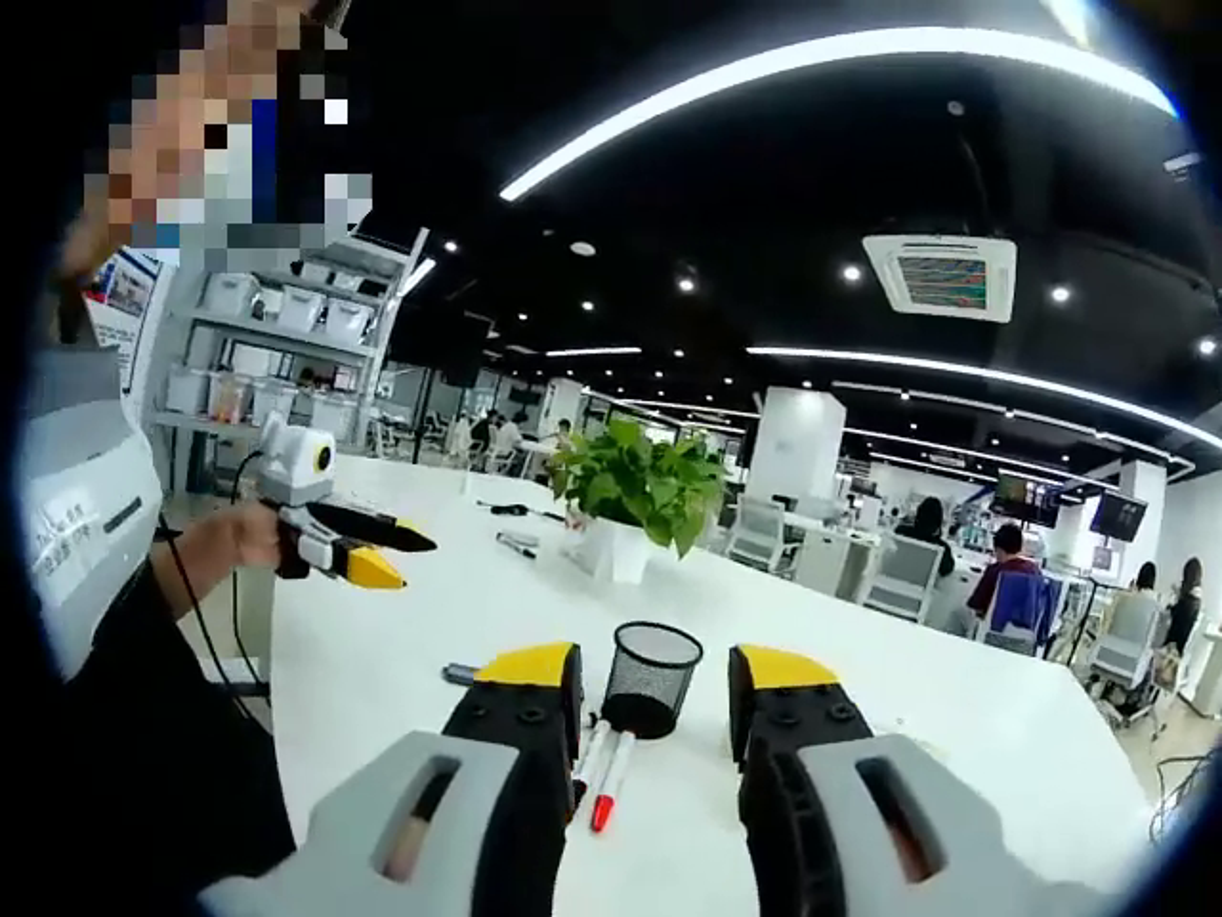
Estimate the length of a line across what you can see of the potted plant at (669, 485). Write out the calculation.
Physical size ≈ 31.0 cm
Endpoints: (581, 515), (721, 469)
Size in pixels = √((721 - 581)² + (515 - 469)²) = 147 px
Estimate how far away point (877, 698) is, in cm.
45.4
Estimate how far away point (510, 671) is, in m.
0.082
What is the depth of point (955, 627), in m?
2.072
